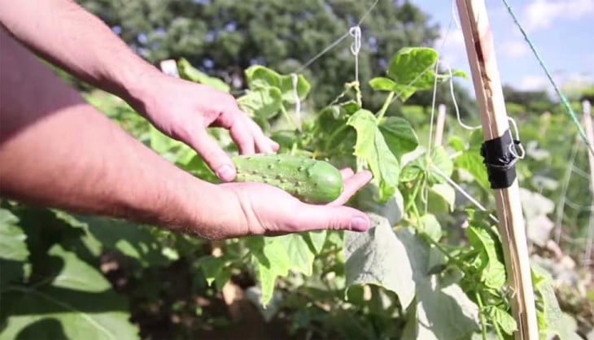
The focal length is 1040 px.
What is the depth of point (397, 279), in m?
1.23
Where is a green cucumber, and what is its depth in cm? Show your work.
Location: (292, 176)
Opposite edges: (233, 162), (342, 187)
Apparent size = √((342 - 233)² + (187 - 162)²) = 112 px
Real size ≈ 12.5 cm
Depth = focal length · real size / apparent size = 1040 · 12.5 / 112 = 116.1 cm
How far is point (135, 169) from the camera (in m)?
0.94
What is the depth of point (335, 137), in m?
1.34
